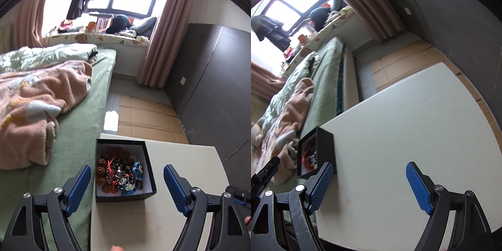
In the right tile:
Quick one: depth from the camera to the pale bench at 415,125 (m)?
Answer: 0.212
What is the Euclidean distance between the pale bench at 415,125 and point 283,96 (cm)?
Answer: 108.8
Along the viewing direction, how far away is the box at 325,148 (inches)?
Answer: 10.4
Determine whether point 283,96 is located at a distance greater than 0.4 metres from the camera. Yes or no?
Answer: yes
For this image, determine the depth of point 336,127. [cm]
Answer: 32.6
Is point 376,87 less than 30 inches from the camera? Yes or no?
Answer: no
